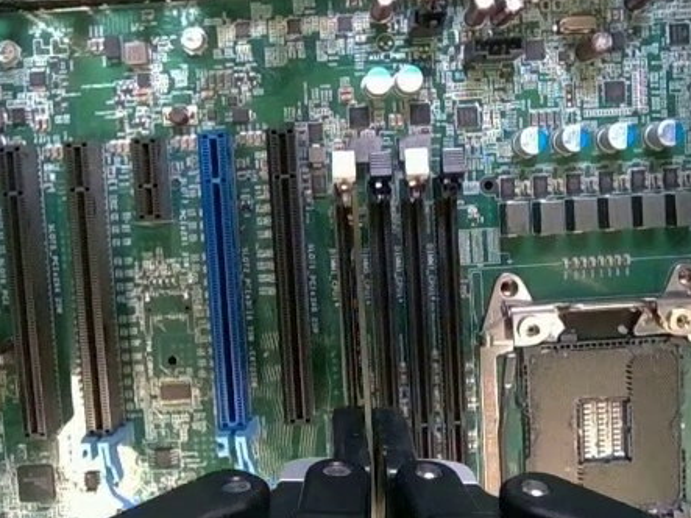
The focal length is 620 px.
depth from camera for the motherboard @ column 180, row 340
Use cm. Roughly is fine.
20 cm
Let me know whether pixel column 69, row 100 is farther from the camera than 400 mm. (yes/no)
no
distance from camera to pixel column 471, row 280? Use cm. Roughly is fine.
20 cm
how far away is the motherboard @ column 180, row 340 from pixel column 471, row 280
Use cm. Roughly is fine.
10 cm
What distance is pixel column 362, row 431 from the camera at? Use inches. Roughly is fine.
5 in
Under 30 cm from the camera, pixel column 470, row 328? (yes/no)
yes
